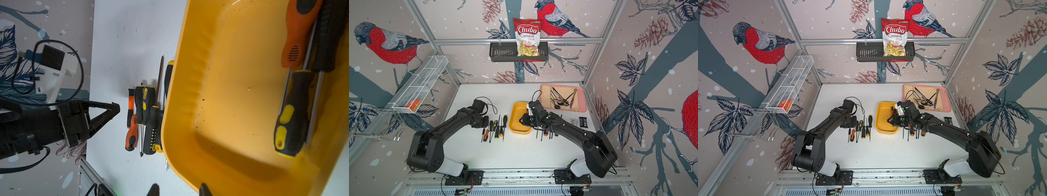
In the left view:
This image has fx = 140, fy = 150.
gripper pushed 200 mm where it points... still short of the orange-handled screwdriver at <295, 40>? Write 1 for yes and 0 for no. 0
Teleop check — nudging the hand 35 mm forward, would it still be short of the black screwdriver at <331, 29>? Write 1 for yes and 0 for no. 1
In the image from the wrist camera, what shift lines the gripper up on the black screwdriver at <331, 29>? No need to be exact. Right: 138 mm; up: 92 mm.
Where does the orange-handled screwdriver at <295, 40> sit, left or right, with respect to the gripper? Right.
